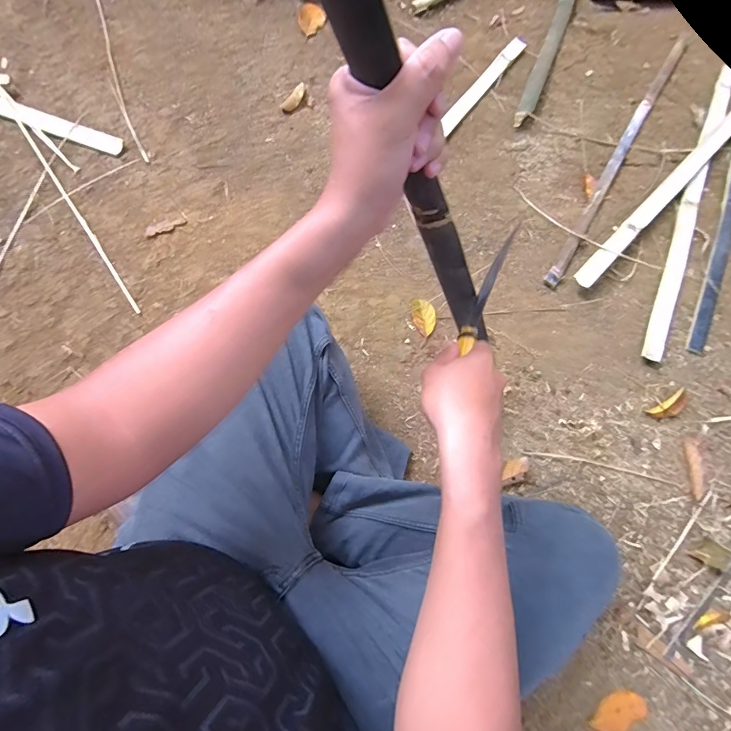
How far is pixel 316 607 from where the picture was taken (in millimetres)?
440

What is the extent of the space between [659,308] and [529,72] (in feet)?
2.201

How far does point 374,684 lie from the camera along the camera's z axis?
0.411 metres

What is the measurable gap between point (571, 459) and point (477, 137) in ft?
2.465

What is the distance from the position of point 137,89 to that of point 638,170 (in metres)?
1.227

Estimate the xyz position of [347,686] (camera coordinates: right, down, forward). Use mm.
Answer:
(-19, 328, 413)

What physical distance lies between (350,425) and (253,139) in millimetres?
771

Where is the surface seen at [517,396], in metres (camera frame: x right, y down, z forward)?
(0.289, 0.060, 0.773)

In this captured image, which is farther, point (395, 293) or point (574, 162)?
point (574, 162)

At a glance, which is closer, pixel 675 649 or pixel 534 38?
pixel 675 649

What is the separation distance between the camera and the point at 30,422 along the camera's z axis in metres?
0.256

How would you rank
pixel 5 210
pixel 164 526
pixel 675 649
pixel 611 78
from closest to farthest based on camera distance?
1. pixel 164 526
2. pixel 675 649
3. pixel 5 210
4. pixel 611 78

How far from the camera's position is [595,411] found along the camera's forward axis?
2.489 ft

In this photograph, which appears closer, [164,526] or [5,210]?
[164,526]

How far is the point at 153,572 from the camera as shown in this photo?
0.303 m

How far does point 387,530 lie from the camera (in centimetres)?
54.9

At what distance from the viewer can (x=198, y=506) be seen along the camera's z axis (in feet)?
1.559

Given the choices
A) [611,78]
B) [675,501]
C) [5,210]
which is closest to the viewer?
[675,501]

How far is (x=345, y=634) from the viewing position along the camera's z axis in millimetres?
431

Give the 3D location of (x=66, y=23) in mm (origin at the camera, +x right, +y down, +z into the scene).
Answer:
(-806, -924, 1094)

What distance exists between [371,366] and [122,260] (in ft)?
1.906

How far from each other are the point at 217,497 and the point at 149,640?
0.789 feet

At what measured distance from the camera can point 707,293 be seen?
828mm
